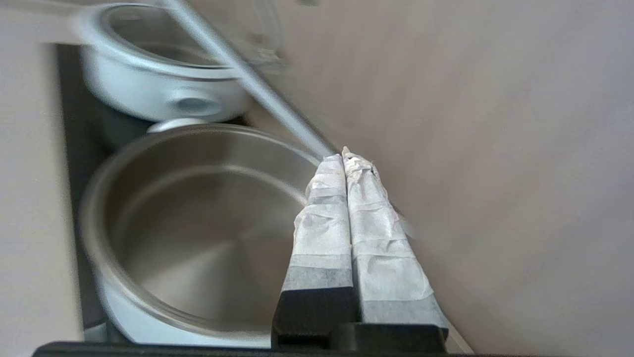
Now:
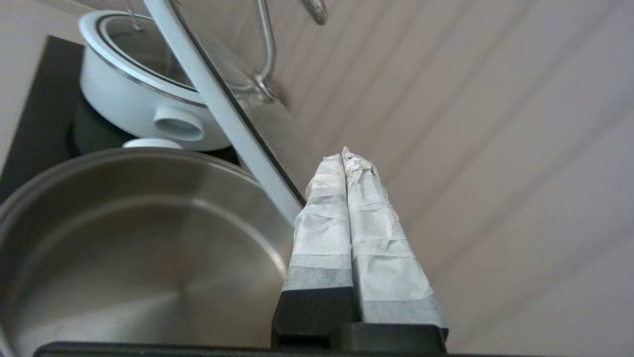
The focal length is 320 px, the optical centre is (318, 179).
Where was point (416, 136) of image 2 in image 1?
[411, 69]
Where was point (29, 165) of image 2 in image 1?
[78, 164]
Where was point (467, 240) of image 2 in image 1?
[469, 153]
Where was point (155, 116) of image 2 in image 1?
[170, 98]
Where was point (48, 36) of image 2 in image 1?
[45, 43]
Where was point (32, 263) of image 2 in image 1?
[117, 238]
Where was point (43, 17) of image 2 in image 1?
[32, 23]
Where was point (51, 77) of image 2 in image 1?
[63, 82]
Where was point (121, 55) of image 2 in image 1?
[124, 48]
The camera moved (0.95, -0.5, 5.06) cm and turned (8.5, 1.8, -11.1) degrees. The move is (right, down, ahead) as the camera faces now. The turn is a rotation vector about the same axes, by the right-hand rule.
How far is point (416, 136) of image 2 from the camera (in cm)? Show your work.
Match in image 1: (411, 69)
Lens distortion: small
Corrected for the turn = (411, 69) rotated by (-8.5, -1.8, 11.1) degrees = (411, 138)
Disparity in x = 411 - 416 = -5 px, too small to triangulate
Estimated depth: about 39.1 cm
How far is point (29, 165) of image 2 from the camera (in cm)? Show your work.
Match in image 1: (78, 164)
Lens distortion: small
Corrected for the turn = (78, 164) rotated by (-8.5, -1.8, 11.1) degrees = (67, 164)
Disparity in x = 67 - 29 = 38 px
Pixels from centre = 67 - 318 = -251 px
Depth = (focal length * move right - pixels from centre * move ahead) / disparity = (320 * 0.95 - (-251) * 5.06) / 38 = (304 - (-1270.06)) / 38 = 1574.06 / 38 = 41.4 cm
